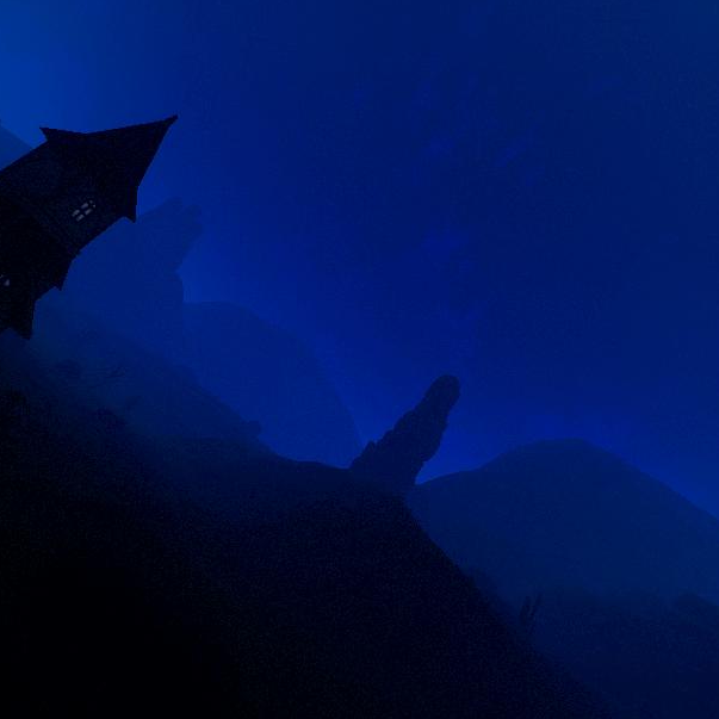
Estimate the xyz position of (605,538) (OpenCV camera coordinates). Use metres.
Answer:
(51.31, 37.51, 80.61)

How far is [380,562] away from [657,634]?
38.3m

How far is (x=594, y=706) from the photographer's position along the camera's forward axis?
108 ft

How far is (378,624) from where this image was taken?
2689 cm

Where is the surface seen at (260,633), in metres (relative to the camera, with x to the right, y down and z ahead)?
(-5.39, 14.96, 20.74)

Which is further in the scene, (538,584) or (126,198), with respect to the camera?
(538,584)

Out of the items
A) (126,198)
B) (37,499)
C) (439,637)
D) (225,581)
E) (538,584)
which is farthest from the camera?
(538,584)

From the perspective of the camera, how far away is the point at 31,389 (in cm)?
3347

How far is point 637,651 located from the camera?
4324cm

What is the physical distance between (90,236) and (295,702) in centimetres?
2527

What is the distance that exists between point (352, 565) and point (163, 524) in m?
15.0

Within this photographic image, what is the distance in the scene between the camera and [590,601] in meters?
52.4

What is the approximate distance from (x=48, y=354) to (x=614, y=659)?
84317 mm

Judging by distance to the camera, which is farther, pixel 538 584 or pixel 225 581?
pixel 538 584

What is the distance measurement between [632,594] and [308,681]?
6228 cm

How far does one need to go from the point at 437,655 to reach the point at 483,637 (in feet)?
19.7

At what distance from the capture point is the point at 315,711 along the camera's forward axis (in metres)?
16.9

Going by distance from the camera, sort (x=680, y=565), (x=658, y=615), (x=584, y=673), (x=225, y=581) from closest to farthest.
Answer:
(x=225, y=581), (x=584, y=673), (x=658, y=615), (x=680, y=565)

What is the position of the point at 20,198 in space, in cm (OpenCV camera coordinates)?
(-1613, -764, 1792)

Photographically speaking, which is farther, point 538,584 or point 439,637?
point 538,584

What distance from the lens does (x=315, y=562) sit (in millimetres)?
31800

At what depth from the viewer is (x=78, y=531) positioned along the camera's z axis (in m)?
17.0

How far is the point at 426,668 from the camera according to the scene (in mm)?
25333
